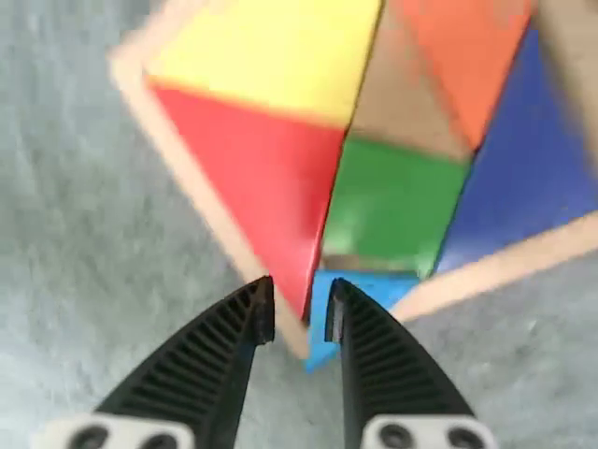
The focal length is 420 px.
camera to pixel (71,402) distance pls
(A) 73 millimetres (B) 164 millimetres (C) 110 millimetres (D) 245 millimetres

D

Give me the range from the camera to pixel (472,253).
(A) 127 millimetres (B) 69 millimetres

A

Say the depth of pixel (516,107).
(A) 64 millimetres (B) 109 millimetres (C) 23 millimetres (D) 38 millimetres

B

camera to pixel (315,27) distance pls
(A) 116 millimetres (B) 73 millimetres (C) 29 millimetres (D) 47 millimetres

A

